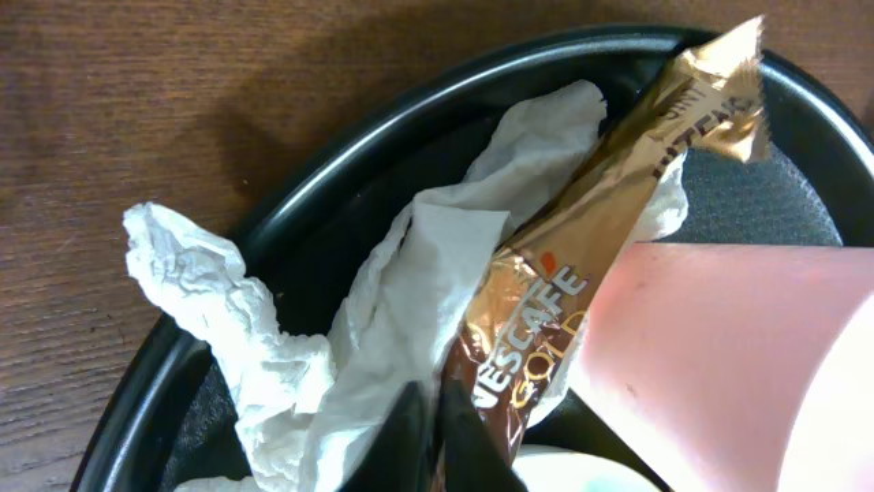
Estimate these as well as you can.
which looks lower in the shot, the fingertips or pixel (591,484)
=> Pixel (591,484).
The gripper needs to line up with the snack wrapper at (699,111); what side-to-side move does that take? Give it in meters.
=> Right: 0.076 m.
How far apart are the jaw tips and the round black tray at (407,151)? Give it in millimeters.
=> Around 70 mm.
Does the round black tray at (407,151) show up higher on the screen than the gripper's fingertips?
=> Yes.
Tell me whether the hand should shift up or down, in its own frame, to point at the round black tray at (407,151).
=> Up.
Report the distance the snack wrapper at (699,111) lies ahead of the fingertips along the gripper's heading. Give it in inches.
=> Around 2.4 in.
